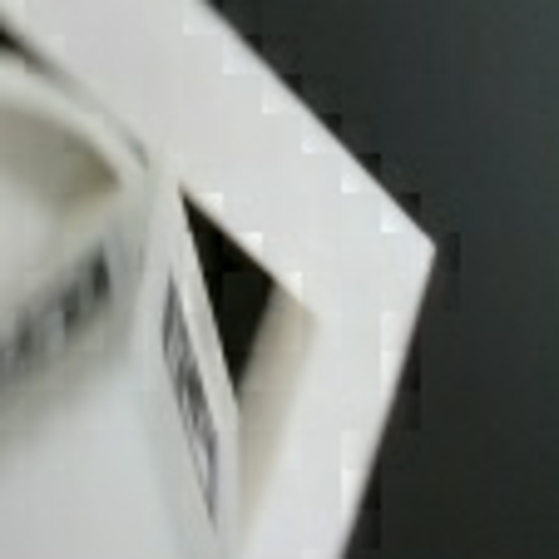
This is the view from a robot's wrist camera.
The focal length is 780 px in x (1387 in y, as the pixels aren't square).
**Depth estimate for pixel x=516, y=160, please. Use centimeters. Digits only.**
20.9

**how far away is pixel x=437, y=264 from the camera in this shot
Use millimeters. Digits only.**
205

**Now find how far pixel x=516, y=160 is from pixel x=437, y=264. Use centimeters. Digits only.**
2.7

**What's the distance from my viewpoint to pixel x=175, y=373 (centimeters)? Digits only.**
11.4

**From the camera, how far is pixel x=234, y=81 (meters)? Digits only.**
0.152

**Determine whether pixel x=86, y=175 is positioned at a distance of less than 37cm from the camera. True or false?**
true

